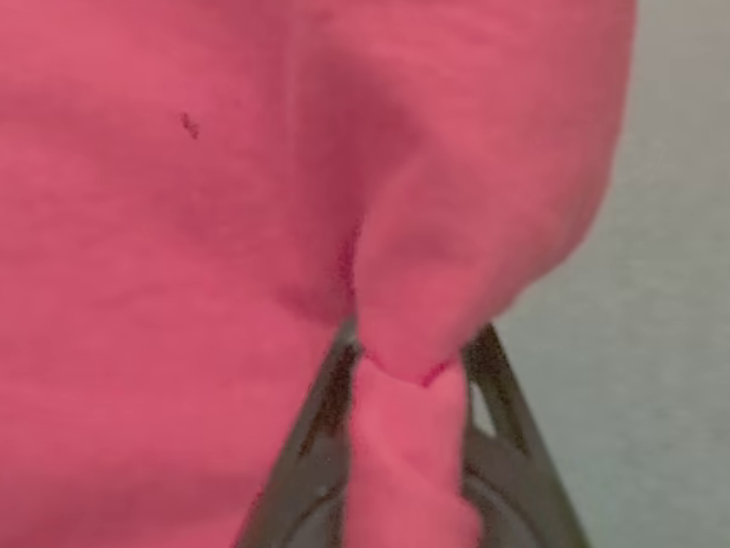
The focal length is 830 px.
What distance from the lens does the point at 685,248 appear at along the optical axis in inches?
8.99

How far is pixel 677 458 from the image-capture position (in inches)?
7.51

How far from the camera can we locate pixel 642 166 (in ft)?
0.782

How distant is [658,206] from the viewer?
0.764 feet

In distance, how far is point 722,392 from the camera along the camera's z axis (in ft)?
0.677

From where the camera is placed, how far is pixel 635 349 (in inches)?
7.96

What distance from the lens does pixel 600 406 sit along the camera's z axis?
7.46 inches

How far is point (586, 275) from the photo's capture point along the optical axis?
0.681 ft

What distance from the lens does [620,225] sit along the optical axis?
0.728ft
